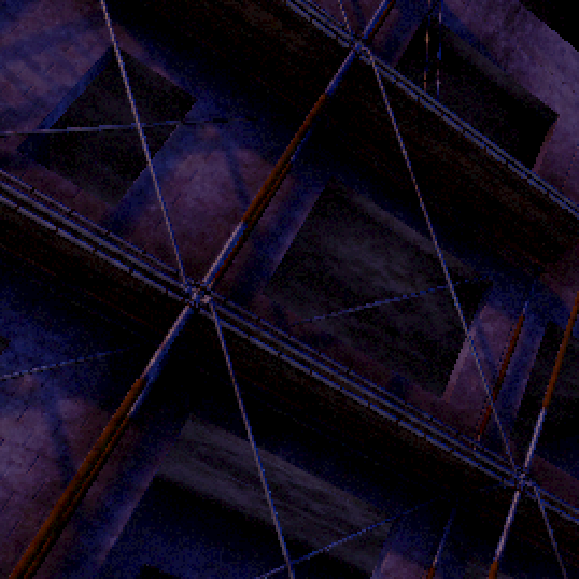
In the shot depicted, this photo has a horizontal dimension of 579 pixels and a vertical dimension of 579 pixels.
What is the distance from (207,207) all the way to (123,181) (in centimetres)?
506

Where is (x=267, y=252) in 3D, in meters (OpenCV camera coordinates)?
(-0.21, -0.44, 9.47)

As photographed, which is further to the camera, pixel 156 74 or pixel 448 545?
pixel 156 74

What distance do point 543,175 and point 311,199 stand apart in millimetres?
4372

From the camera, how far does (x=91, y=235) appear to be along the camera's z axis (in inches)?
277

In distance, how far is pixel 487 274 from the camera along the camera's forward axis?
1039cm

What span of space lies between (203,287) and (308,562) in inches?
426

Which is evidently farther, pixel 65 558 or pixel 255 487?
pixel 255 487

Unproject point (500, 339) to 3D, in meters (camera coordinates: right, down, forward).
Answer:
(3.18, 0.74, 10.00)

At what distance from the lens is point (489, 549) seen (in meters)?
8.63

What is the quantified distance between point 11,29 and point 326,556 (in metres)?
11.0

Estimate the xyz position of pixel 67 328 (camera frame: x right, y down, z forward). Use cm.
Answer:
(-235, 49, 841)

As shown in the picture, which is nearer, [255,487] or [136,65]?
[136,65]

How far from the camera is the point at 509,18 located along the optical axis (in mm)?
12768

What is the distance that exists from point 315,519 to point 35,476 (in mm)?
6019

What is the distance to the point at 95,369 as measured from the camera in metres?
8.31

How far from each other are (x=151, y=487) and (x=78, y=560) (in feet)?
27.4

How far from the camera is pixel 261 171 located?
994cm

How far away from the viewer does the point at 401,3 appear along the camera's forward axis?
1201 cm

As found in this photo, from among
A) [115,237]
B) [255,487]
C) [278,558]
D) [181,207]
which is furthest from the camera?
[278,558]

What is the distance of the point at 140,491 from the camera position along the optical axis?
789 centimetres

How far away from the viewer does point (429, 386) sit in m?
15.1

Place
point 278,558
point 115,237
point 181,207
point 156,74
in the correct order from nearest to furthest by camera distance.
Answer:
1. point 115,237
2. point 181,207
3. point 156,74
4. point 278,558
